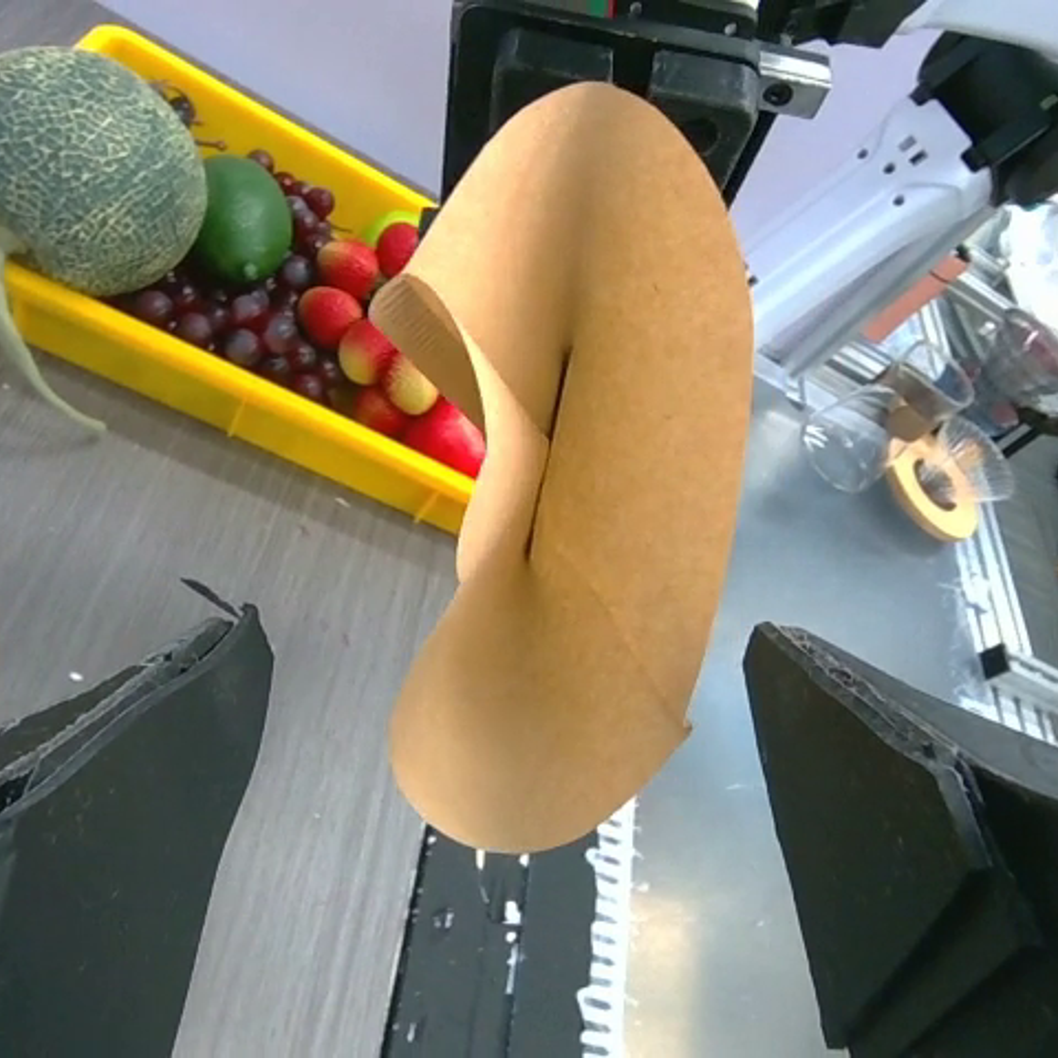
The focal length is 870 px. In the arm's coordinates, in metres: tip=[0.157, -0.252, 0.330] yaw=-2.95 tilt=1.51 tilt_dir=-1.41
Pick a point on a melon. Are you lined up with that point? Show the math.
Melon: pixel (71, 164)
Where the gripper would land if lowered straight down: (186, 952)
Offset right in the picture ≈ -0.142 m
Offset up in the picture ≈ 0.299 m
Picture right, in the arm's axes = (cos(yaw), sin(yaw)) = (cos(-2.95), sin(-2.95)) = (-0.982, -0.190)
Picture up, in the arm's axes = (-sin(yaw), cos(yaw)) = (0.190, -0.982)
Move = offset right × picture right + offset up × picture up = -0.142 × (-0.982, -0.190) + 0.299 × (0.190, -0.982) = (0.196, -0.267) m
Target = tip + move = (0.157, -0.252) + (0.196, -0.267) = (0.353, -0.519) m
Length of the move = √(0.196² + (-0.267)²) = 0.331 m
Lined up (within 0.02 m)? 0.331 ≥ 0.02, so no
